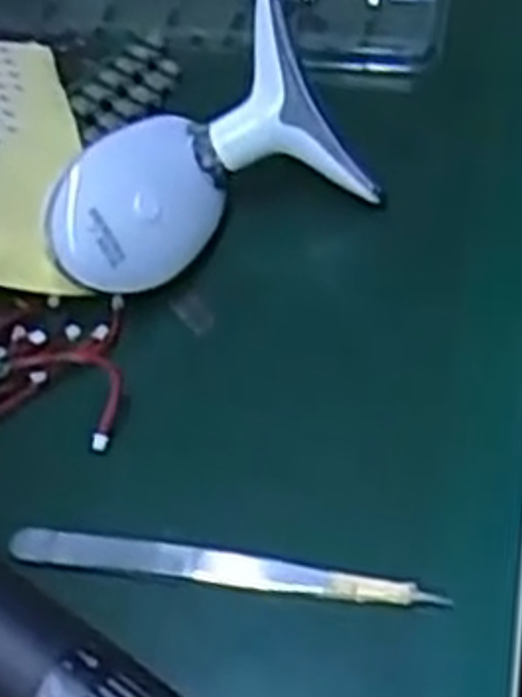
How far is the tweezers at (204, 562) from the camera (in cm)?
35.5
